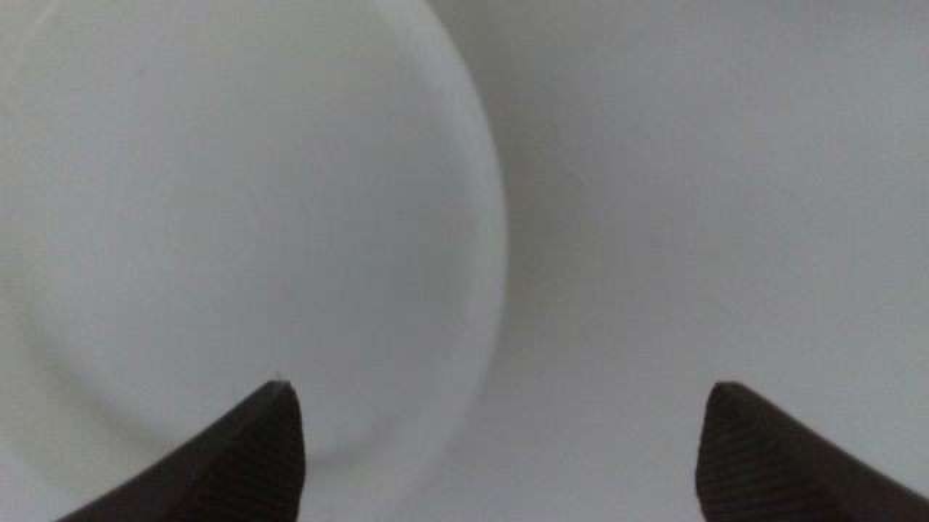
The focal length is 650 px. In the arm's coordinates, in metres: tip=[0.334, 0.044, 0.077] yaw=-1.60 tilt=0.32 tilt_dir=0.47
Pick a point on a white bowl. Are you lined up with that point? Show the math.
White bowl: pixel (247, 232)
Spot straight below the gripper: (522, 359)
Gap right in the picture ~ -0.081 m
Gap up in the picture ~ 0.037 m
Picture right, in the arm's axes = (cos(yaw), sin(yaw)) = (cos(-1.60), sin(-1.60)) = (-0.029, -1.000)
Picture up, in the arm's axes = (-sin(yaw), cos(yaw)) = (1.000, -0.029)
Move = gap right * picture right + gap up * picture up = -0.081 * (-0.029, -1.000) + 0.037 * (1.000, -0.029) = (0.039, 0.080) m
New position = tip + move = (0.334, 0.044) + (0.039, 0.080) = (0.373, 0.124) m
Length of the move = sqrt(0.039**2 + 0.080**2) = 0.089 m
Lined up (within 0.02 m)? 0.089 >= 0.02, so no
